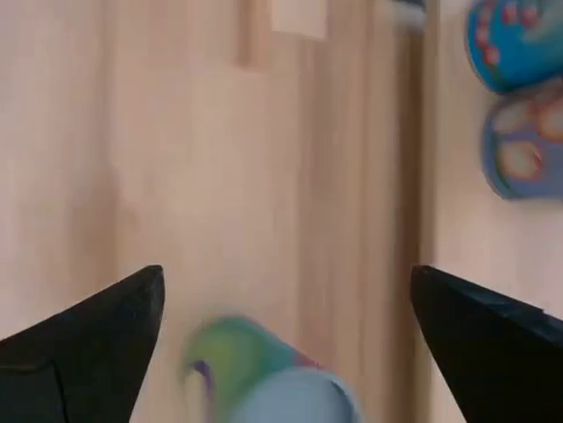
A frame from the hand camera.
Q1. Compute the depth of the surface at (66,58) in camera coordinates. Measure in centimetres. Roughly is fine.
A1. 19 cm.

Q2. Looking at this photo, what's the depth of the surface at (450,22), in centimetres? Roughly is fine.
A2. 24 cm.

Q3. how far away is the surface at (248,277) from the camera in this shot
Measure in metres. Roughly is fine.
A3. 0.24 m.

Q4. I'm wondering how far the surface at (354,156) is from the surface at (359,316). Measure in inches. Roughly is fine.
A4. 4 in.

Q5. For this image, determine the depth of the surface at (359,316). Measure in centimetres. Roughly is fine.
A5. 27 cm.

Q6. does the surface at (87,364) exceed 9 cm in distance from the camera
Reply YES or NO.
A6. NO.

